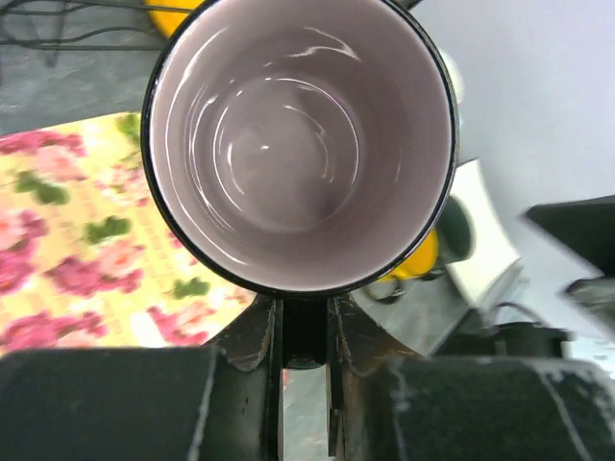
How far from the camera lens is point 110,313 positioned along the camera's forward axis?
0.295 metres

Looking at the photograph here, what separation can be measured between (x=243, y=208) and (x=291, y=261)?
31 mm

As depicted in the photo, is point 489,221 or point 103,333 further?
point 489,221

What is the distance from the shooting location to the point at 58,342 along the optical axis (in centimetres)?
27.1

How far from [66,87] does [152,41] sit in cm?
10.3

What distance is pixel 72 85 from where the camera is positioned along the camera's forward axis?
323mm

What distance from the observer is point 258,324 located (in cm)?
9.2

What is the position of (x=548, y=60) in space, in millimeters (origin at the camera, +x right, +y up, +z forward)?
(373, 272, 589)

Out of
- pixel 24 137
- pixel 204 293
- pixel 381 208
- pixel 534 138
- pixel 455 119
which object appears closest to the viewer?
pixel 455 119

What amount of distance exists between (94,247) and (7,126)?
0.369 feet

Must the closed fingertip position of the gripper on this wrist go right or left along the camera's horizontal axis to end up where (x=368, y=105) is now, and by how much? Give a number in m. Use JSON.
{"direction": "right", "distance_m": 0.021}

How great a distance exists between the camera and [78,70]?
1.078 ft

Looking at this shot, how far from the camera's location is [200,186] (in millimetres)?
123

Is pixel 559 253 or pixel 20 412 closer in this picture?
pixel 20 412

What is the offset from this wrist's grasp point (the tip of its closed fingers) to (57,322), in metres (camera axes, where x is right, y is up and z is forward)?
(-0.186, -0.048, 0.124)

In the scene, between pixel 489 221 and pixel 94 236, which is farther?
pixel 489 221

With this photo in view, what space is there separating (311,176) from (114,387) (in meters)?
0.117

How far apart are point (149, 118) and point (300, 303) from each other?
0.228ft

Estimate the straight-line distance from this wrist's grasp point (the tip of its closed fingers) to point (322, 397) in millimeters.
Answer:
302

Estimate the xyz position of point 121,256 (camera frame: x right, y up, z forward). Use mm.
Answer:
(-159, -20, 311)

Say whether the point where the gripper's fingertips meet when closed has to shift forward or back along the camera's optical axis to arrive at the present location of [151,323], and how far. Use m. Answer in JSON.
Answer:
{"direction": "forward", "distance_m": 0.163}

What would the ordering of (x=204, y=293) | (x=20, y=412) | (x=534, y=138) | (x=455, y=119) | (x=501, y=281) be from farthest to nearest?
(x=501, y=281), (x=534, y=138), (x=204, y=293), (x=455, y=119), (x=20, y=412)

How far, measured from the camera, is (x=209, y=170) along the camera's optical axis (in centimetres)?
13.0

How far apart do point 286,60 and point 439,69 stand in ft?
0.167

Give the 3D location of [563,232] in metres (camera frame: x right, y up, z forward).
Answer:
(0.186, 0.000, 0.276)

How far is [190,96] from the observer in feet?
0.371

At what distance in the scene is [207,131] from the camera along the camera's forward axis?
0.126 m
